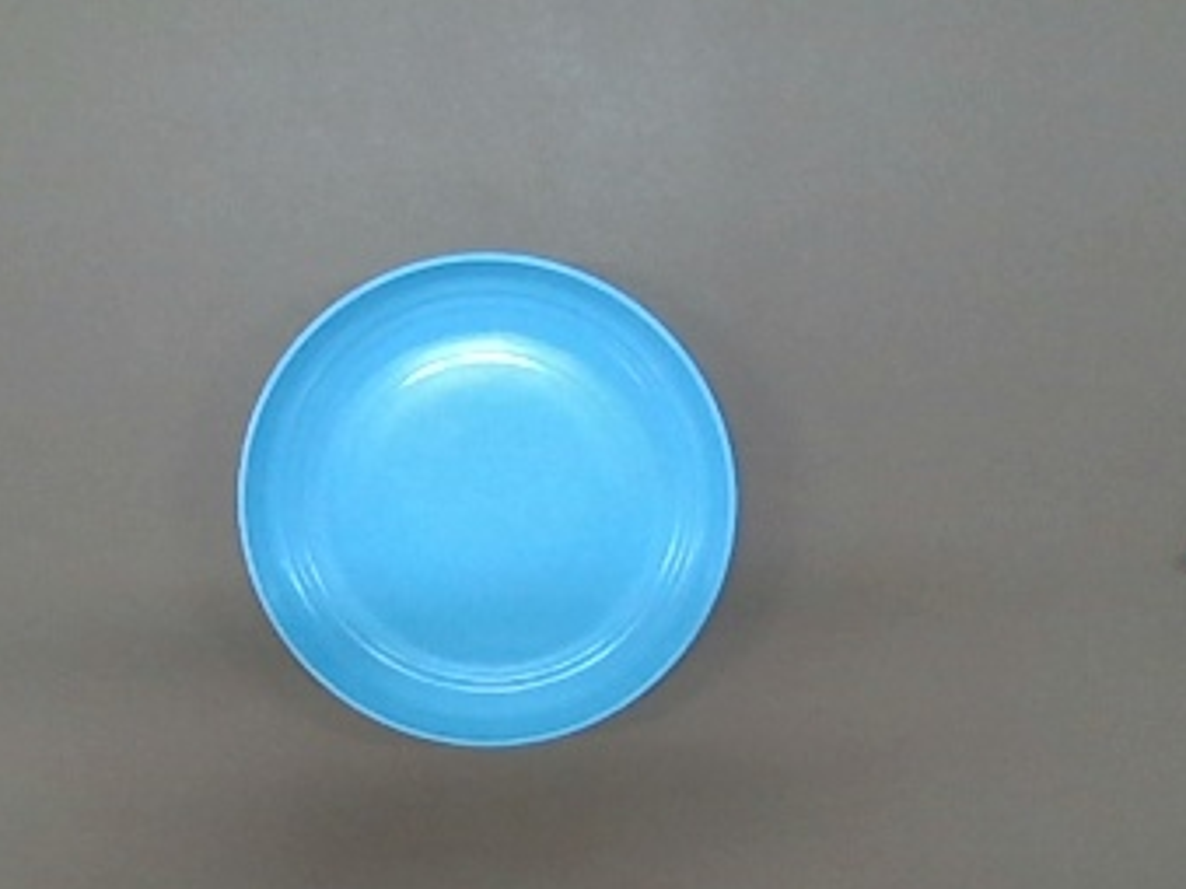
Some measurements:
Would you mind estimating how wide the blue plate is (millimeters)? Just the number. 196
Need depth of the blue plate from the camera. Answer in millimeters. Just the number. 552
